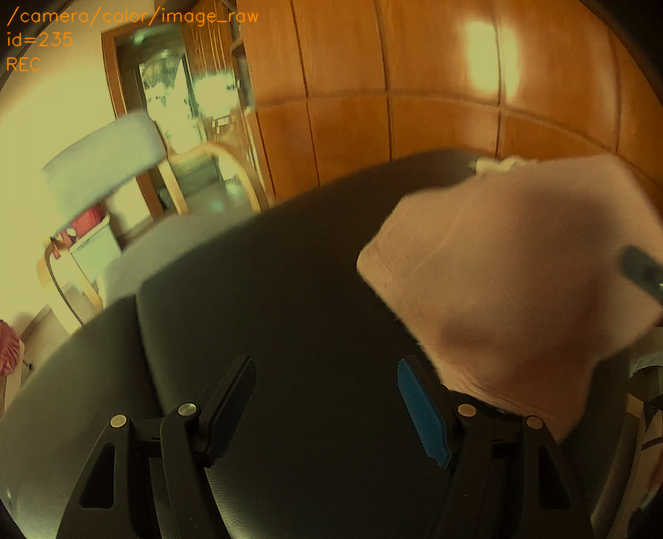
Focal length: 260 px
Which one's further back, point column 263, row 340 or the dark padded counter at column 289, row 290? the dark padded counter at column 289, row 290
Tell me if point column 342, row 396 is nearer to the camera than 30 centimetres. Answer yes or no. yes
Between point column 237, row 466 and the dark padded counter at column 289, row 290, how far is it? about 15.8 centimetres
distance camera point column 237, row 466 about 12.9 centimetres
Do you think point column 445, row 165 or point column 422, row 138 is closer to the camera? point column 445, row 165
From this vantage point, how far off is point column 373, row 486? about 11.5 centimetres
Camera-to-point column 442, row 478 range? about 11.0 centimetres
